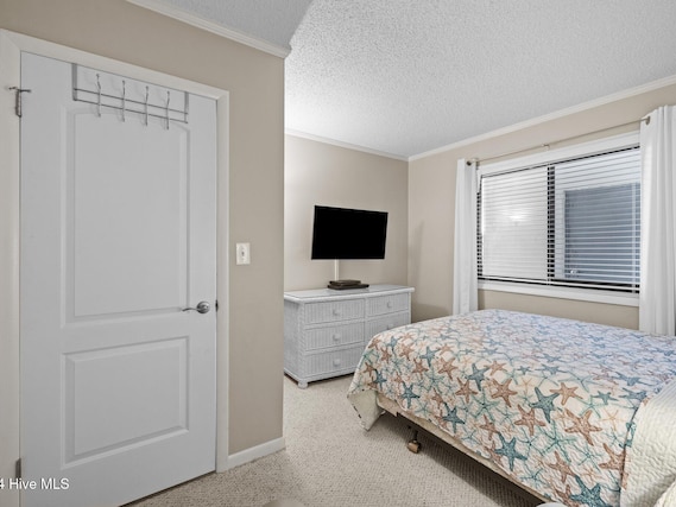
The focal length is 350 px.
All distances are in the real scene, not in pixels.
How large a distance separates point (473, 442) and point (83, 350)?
192cm

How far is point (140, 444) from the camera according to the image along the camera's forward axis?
5.65 feet

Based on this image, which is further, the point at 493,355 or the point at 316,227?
the point at 316,227

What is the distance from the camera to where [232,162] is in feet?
6.43

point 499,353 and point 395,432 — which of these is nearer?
point 499,353

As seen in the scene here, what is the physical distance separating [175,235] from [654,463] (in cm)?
217

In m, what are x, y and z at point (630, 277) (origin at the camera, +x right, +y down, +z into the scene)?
(2.36, 0.19, 2.77)

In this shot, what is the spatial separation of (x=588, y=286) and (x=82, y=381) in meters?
3.66

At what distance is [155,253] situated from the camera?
5.75ft

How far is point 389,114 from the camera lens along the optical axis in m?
3.18

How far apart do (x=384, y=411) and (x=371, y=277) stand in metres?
1.93

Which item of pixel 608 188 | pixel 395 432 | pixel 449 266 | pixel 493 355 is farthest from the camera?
pixel 449 266

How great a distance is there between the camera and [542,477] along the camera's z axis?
57.5 inches

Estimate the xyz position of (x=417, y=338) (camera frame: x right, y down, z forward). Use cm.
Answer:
(51, 55, 222)

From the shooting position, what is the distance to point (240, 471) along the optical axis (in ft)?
6.38

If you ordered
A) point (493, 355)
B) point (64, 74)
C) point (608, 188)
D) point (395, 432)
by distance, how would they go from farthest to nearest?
point (608, 188) > point (395, 432) > point (493, 355) > point (64, 74)

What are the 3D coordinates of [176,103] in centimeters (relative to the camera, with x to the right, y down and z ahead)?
(-84, -78, 180)

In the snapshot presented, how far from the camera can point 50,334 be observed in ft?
4.97

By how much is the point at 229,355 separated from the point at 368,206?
9.05 ft

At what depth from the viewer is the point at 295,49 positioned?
2.17 meters

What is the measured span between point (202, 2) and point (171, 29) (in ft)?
0.68

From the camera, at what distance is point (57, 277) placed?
1525 mm

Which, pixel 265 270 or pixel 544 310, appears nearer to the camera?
pixel 265 270
